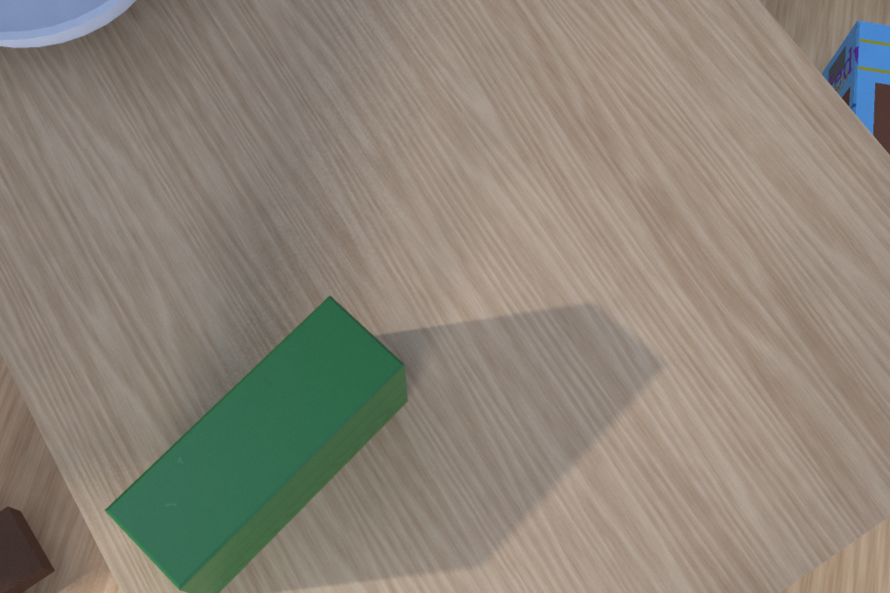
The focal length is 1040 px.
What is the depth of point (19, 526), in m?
0.51
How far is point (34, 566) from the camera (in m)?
0.51
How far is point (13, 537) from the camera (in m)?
0.51
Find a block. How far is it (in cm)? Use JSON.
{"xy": [262, 451], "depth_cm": 26.6}
